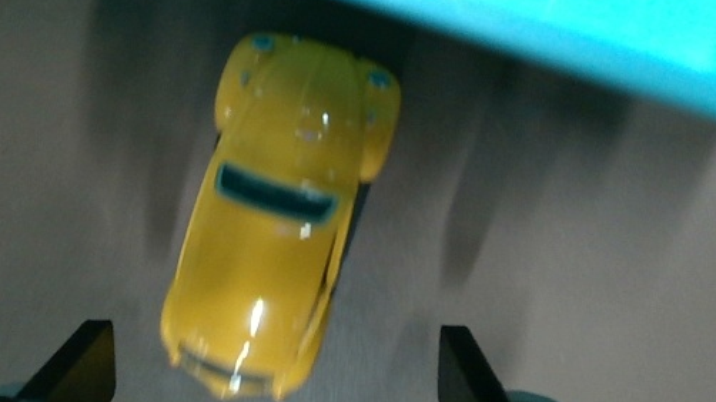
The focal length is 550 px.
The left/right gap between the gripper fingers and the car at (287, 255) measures 0.4 cm right.
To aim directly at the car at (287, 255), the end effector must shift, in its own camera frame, up.
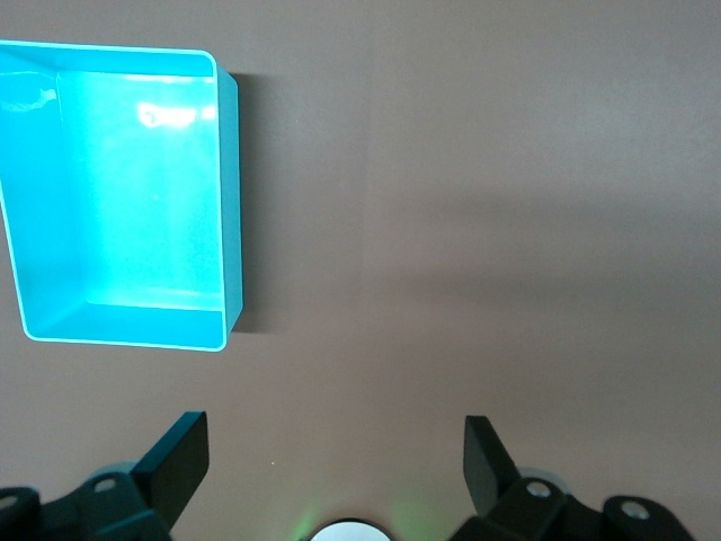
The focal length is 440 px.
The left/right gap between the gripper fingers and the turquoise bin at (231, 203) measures 14.8 cm left.
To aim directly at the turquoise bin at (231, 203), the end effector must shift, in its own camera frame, up.
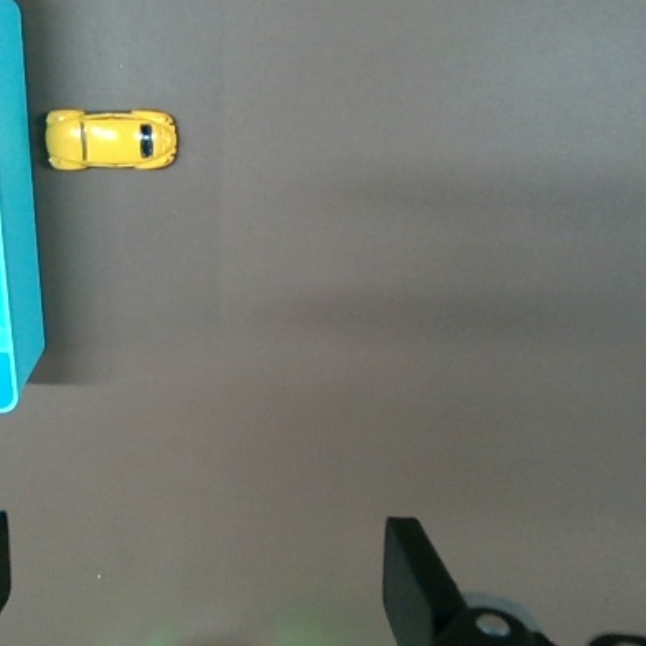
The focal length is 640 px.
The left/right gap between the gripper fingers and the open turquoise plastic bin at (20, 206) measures 16.2 cm left.
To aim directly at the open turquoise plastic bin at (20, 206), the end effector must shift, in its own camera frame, up.
